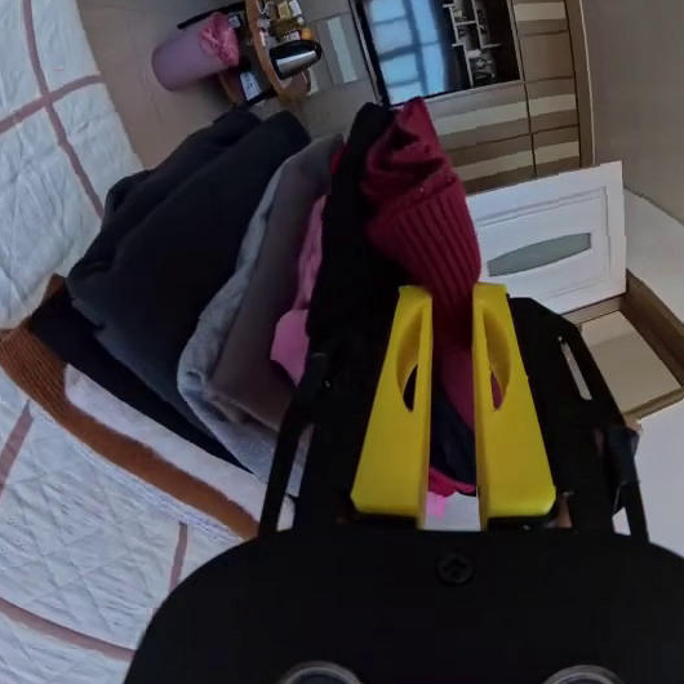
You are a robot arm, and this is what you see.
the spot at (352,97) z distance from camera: 2.9m
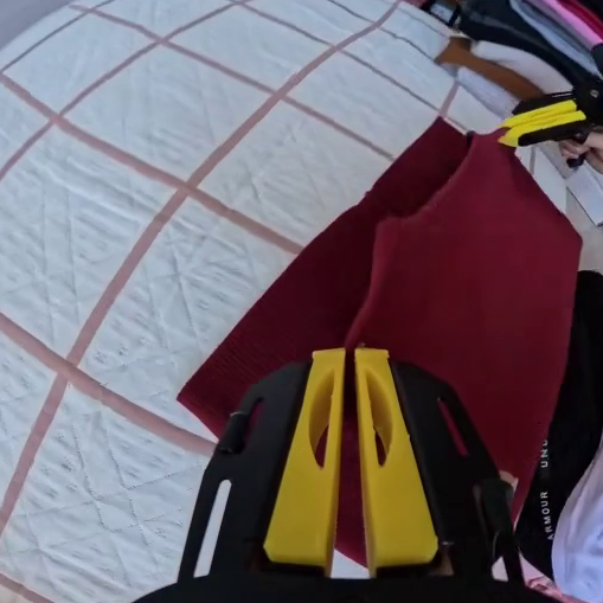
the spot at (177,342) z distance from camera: 0.3m
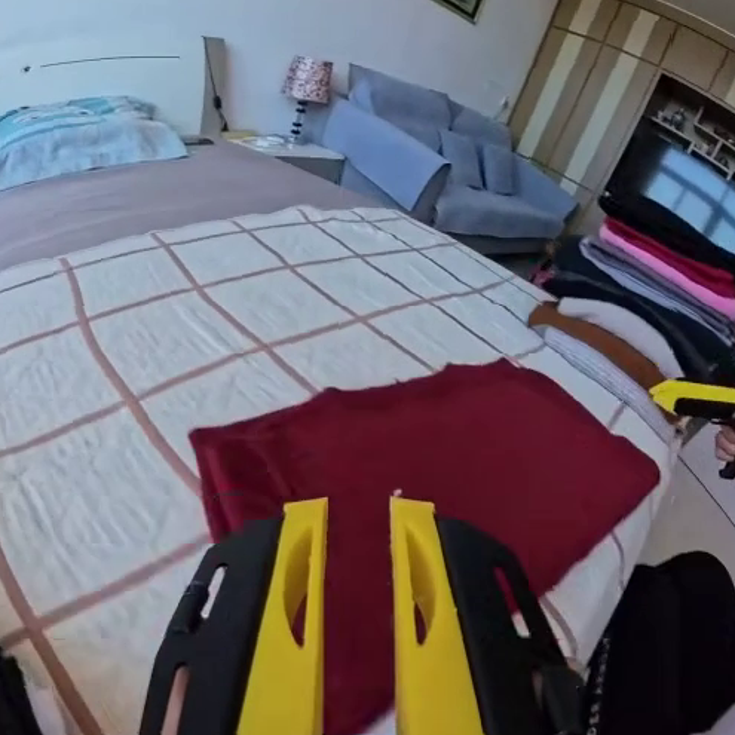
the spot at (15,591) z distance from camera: 0.2m
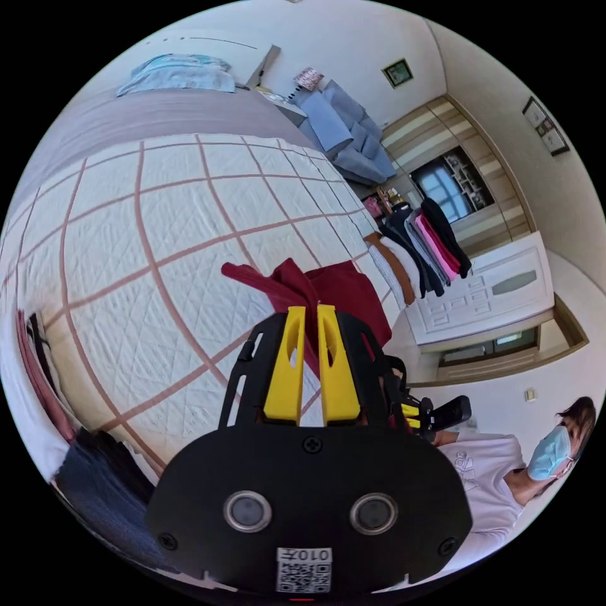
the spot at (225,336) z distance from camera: 0.3m
